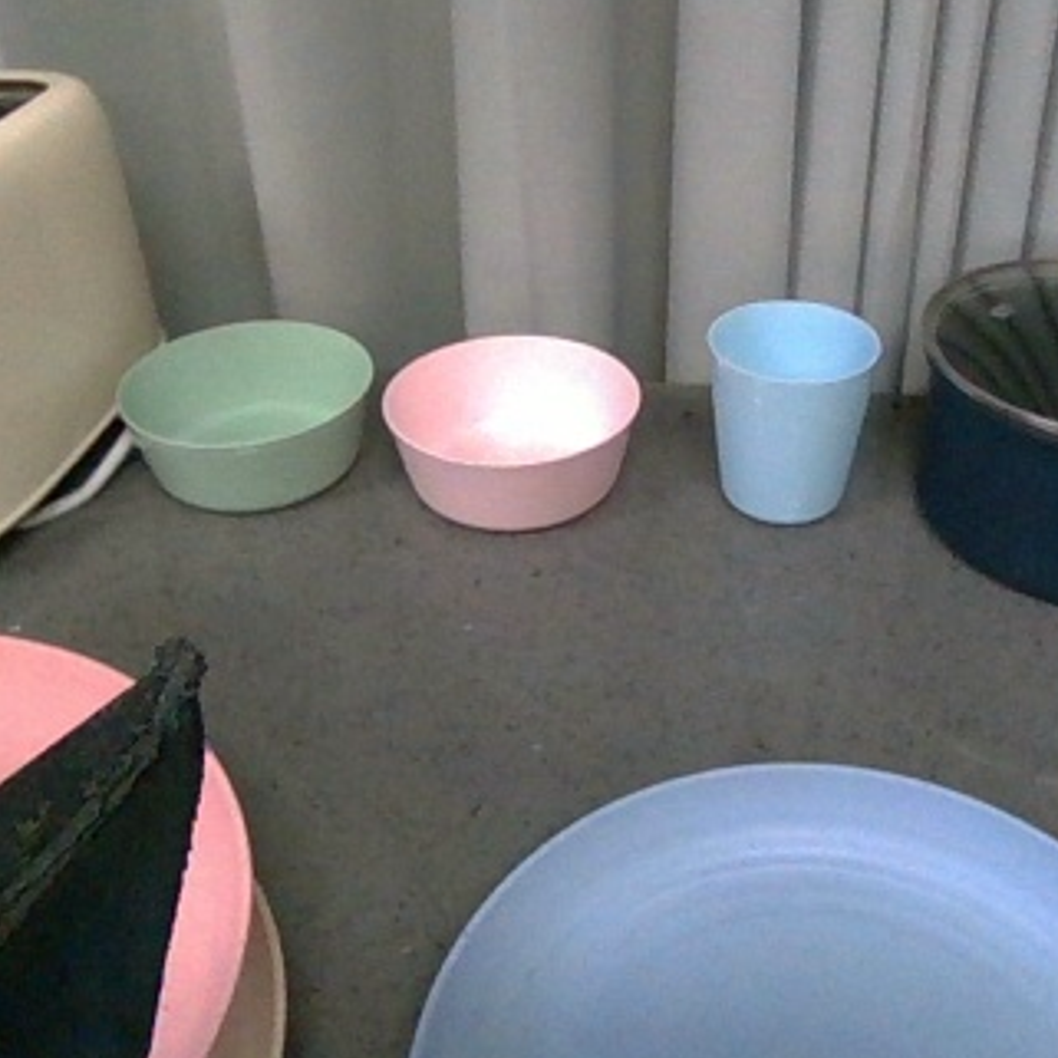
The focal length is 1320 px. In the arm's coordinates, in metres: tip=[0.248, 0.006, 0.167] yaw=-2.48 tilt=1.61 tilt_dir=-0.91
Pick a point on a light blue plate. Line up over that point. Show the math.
Light blue plate: pixel (782, 973)
Going straight down, the gripper lands: below the picture
Offset right in the picture ≈ 0.029 m
Offset up in the picture ≈ 0.187 m
Picture right, in the arm's axes = (cos(yaw), sin(yaw)) = (cos(-2.48), sin(-2.48)) = (-0.789, -0.614)
Picture up, in the arm's axes = (-sin(yaw), cos(yaw)) = (0.614, -0.789)
Move = offset right × picture right + offset up × picture up = 0.029 × (-0.789, -0.614) + 0.187 × (0.614, -0.789) = (0.092, -0.165) m
New position = tip + move = (0.248, 0.006) + (0.092, -0.165) = (0.340, -0.159) m
Length of the move = √(0.092² + (-0.165)²) = 0.189 m
Lined up before the move (within 0.02 m)? 0.189 ≥ 0.02, so no
